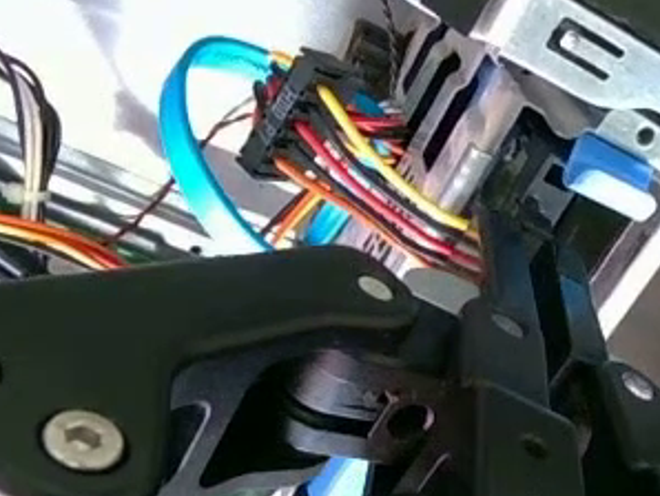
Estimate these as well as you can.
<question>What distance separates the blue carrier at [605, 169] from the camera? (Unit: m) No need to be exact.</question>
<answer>About 0.15 metres from the camera.</answer>
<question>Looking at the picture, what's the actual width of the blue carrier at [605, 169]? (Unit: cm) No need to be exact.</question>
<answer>It's about 1 centimetre across.</answer>
